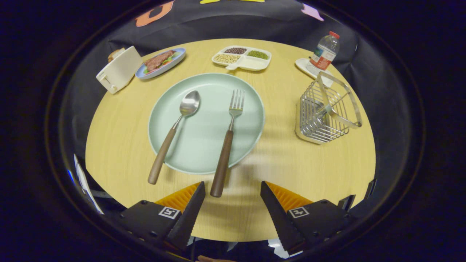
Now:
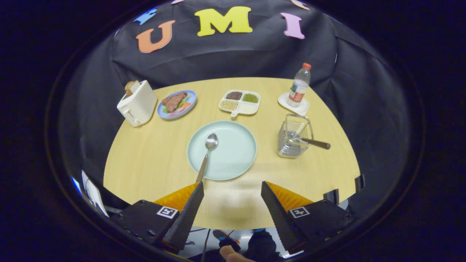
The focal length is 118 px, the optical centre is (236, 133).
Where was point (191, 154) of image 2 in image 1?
[155, 122]
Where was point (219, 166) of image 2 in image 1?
[197, 143]
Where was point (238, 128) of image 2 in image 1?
[235, 84]
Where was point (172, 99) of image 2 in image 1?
[155, 58]
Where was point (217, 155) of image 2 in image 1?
[196, 124]
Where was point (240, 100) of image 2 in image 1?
[242, 54]
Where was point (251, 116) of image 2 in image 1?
[257, 74]
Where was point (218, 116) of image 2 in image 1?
[209, 71]
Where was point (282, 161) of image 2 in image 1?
[302, 145]
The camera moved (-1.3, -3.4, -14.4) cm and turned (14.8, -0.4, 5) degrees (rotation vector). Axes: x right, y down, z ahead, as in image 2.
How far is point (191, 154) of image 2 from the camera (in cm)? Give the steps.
In image 1: (155, 122)
Lens distortion: too large to triangulate
Depth by eye ≈ 32.4 cm
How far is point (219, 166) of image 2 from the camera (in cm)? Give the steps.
In image 1: (197, 143)
Lens distortion: too large to triangulate
Depth by eye ≈ 31.3 cm
